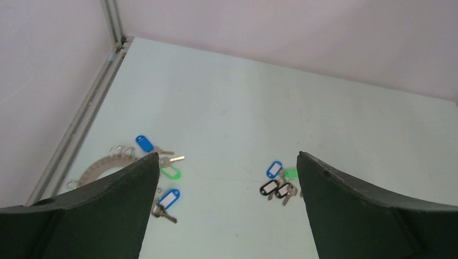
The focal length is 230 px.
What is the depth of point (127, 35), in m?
0.691
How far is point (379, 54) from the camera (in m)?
0.676
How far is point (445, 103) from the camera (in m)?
0.794
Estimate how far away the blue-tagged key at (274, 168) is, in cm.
55.7
